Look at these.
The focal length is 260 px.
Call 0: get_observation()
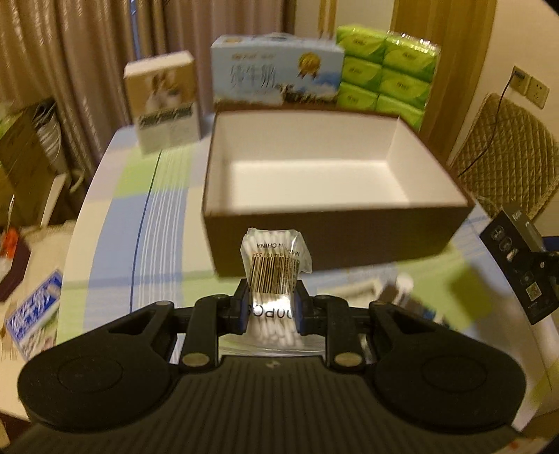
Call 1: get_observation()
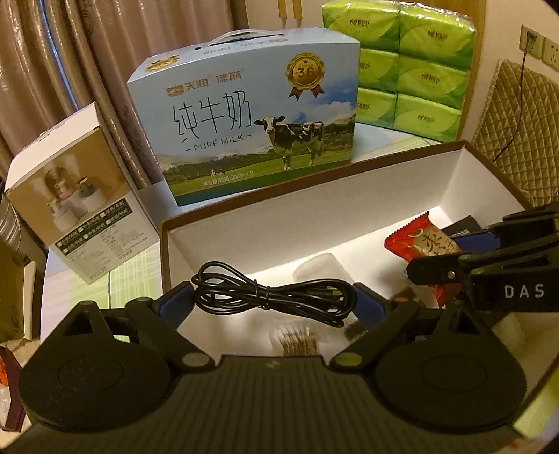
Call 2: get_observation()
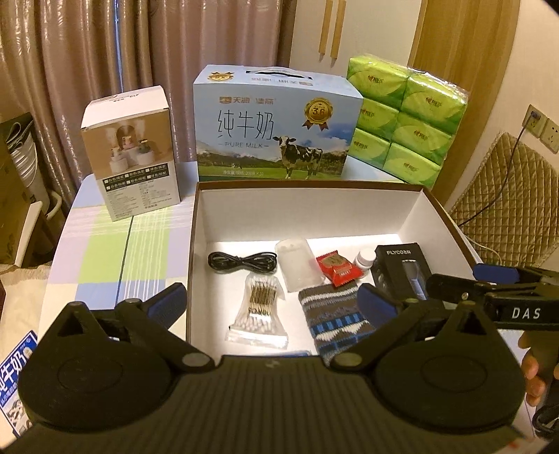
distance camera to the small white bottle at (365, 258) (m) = 0.34
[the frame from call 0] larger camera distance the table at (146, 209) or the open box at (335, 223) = table
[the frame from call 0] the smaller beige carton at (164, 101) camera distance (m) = 0.42
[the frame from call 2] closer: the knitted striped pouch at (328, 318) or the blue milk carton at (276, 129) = knitted striped pouch
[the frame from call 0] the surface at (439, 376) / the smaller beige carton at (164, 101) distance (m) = 0.53
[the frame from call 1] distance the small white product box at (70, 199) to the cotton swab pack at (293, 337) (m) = 0.26
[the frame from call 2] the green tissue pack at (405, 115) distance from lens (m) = 0.47
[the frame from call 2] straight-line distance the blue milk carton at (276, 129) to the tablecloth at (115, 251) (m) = 0.33
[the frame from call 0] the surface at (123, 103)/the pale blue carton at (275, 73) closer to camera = pale blue carton at (275, 73)
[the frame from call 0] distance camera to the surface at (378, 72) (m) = 0.54
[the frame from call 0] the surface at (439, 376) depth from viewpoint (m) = 0.05
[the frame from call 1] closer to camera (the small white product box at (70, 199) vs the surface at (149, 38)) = small white product box at (70, 199)
